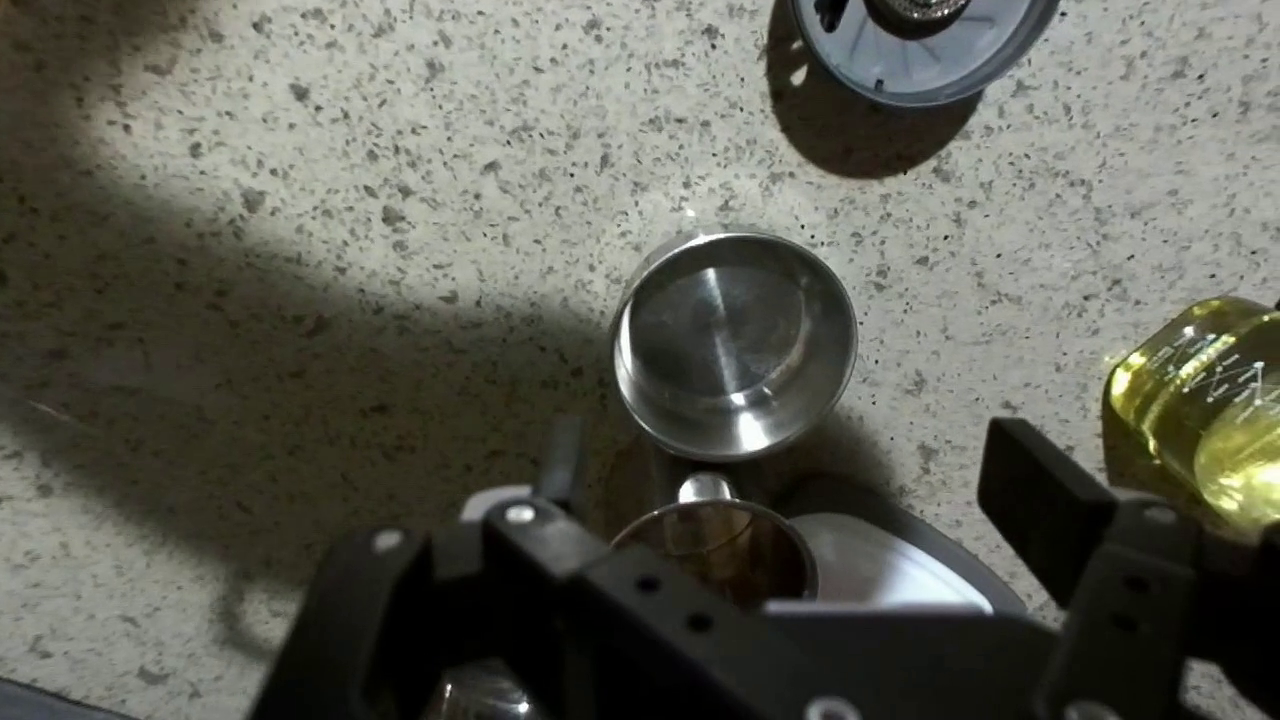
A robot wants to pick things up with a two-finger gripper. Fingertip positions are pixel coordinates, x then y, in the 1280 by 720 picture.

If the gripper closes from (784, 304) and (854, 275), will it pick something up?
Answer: Yes

